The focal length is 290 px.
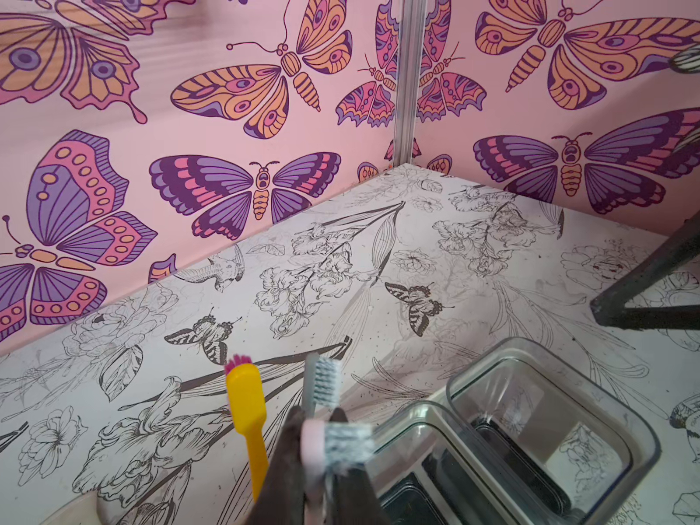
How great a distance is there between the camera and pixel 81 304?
394 millimetres

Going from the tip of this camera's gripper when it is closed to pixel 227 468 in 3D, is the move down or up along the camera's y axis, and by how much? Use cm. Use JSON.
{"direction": "down", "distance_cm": 11.5}

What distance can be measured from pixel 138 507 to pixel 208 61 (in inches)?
19.49

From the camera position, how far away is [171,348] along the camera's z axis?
1.099 ft

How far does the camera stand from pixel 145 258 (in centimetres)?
43.6

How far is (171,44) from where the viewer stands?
1.199 feet

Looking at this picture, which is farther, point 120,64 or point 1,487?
point 120,64

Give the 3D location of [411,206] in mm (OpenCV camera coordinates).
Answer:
(114, -103, 586)

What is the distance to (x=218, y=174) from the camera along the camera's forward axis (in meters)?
0.472

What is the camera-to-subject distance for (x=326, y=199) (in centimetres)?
67.1

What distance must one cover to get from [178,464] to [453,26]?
765mm

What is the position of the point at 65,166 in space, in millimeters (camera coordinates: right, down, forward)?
(-360, -114, 332)

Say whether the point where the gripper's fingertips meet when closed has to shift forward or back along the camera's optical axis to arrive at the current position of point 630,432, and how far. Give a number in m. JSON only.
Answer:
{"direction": "forward", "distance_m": 0.071}

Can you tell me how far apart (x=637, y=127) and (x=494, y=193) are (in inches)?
7.84

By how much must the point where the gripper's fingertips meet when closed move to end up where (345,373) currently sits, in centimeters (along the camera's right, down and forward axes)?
(0.4, 6.0, 21.6)

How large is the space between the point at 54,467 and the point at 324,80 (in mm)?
623

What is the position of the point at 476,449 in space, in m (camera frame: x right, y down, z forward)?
(0.064, 0.091, 0.163)

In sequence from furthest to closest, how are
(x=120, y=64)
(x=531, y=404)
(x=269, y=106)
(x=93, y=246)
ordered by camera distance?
1. (x=269, y=106)
2. (x=93, y=246)
3. (x=120, y=64)
4. (x=531, y=404)

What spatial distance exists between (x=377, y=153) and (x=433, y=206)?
224mm

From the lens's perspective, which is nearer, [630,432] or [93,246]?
[630,432]

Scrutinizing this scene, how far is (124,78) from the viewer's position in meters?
0.344

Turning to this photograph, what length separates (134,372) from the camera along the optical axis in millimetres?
310

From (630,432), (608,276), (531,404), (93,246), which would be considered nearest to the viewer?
(630,432)

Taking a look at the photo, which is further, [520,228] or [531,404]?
[520,228]

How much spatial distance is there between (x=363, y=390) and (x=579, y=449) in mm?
177

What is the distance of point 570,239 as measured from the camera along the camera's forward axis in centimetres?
48.4

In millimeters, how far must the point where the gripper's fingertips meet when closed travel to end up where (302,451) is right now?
24
